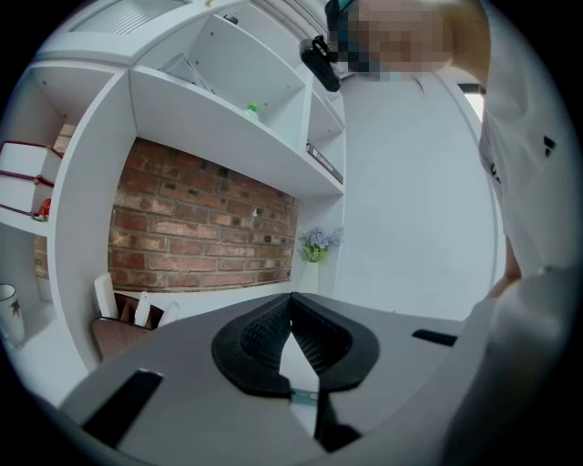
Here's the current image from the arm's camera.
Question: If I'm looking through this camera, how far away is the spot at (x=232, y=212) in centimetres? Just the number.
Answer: 52.2

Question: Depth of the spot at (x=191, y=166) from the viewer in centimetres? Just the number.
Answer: 39.5

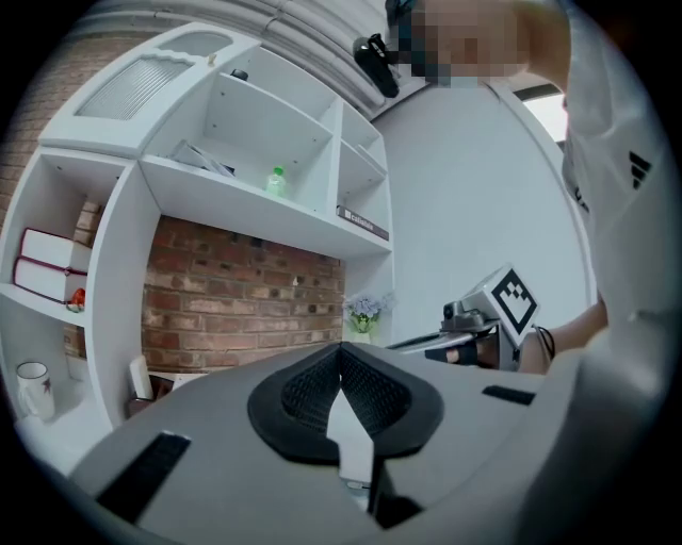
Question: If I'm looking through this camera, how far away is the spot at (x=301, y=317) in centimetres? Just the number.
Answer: 62.8

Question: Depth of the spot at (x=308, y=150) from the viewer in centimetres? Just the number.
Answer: 49.7

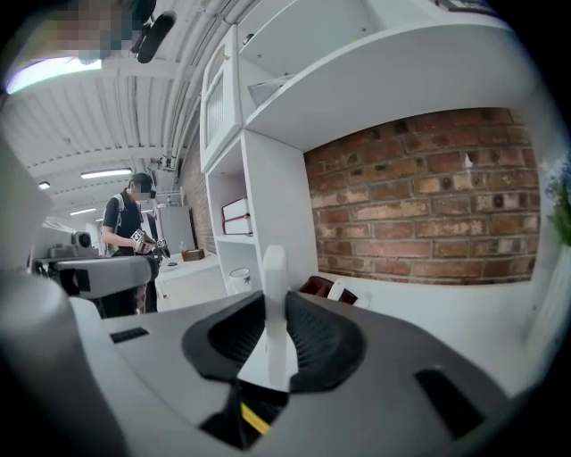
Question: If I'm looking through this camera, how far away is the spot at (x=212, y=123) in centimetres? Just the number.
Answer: 37.0

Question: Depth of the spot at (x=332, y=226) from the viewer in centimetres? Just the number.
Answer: 47.3

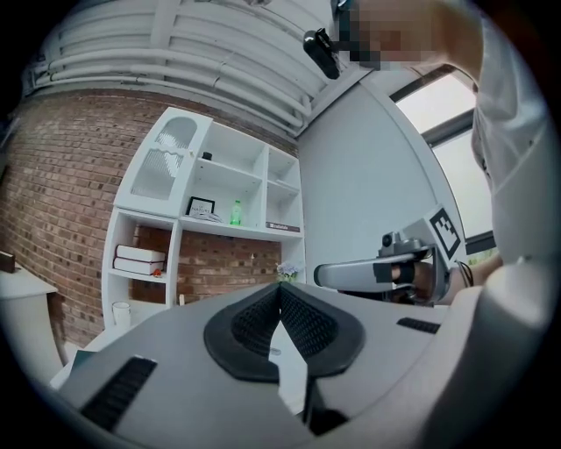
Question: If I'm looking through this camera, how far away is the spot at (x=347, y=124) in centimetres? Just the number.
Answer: 108.6

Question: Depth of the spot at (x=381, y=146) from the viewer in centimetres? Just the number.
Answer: 81.5

